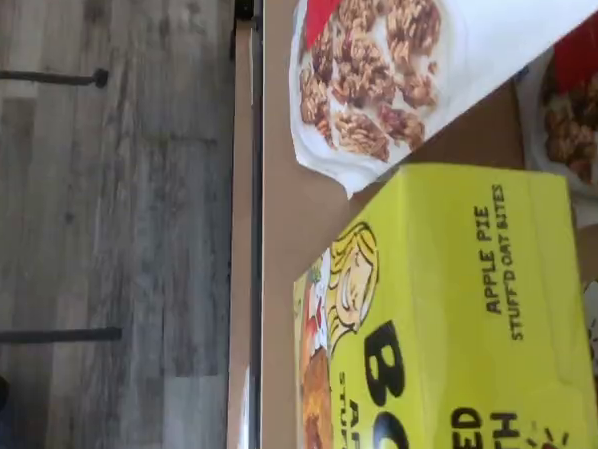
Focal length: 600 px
Q: Is point (67, 161) more remote from the camera than the green box located at (459, 318)?
A: Yes
Q: I need to know: is point (117, 265) over 800 millimetres from the camera?
A: Yes
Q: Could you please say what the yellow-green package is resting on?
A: The yellow-green package is on a brown surface.
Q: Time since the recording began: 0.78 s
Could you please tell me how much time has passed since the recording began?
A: 0.78 s
Q: How far from the camera would you say point (140, 181) is? Spell it out.
A: One thousand sixty-five millimetres
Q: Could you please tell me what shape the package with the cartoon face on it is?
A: It is a rectangular box.
Q: For this image, determine the depth of the spot located at (278, 238). Spell it out.
A: Three hundred eight millimetres
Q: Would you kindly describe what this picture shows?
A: A yellow-green box of apple pie stuffed oat bites and white packages picturing clusters of nuts or granola are on a brown surface, with a grey wood-look floor to the left.
